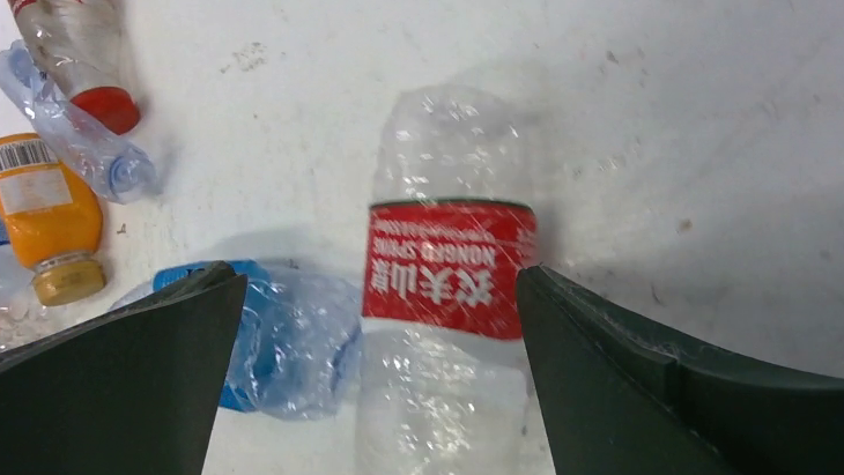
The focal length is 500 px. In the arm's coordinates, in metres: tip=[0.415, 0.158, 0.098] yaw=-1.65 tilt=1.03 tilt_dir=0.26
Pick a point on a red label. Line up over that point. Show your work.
Red label: pixel (451, 250)
Going straight down, the gripper lands at: (431, 268)
Gap right in the image: about 0.008 m
Gap up in the image: about 0.007 m
Image right, in the arm's axes = (cos(yaw), sin(yaw)) = (cos(-1.65), sin(-1.65)) = (-0.079, -0.997)
Image up, in the arm's axes = (-sin(yaw), cos(yaw)) = (0.997, -0.079)
Move = gap right * image right + gap up * image up = 0.008 * (-0.079, -0.997) + 0.007 * (0.997, -0.079) = (0.006, -0.009) m
Goal = tip + move = (0.415, 0.158) + (0.006, -0.009) = (0.421, 0.149) m
Distance to move = sqrt(0.006^2 + (-0.009)^2) = 0.011 m
Lined up already (within 0.02 m)? 0.011 < 0.02, so yes
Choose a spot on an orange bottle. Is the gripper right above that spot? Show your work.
Orange bottle: pixel (46, 203)
Going straight down, the gripper lands at: (431, 268)
Gap right in the image: about -0.289 m
Gap up in the image: about 0.037 m
Image right, in the arm's axes = (cos(yaw), sin(yaw)) = (cos(-1.65), sin(-1.65)) = (-0.079, -0.997)
Image up, in the arm's axes = (-sin(yaw), cos(yaw)) = (0.997, -0.079)
Move = gap right * image right + gap up * image up = -0.289 * (-0.079, -0.997) + 0.037 * (0.997, -0.079) = (0.060, 0.285) m
Goal = tip + move = (0.415, 0.158) + (0.060, 0.285) = (0.475, 0.443) m
Distance to move = sqrt(0.060^2 + 0.285^2) = 0.291 m
Lined up (within 0.02 m)? 0.291 >= 0.02, so no
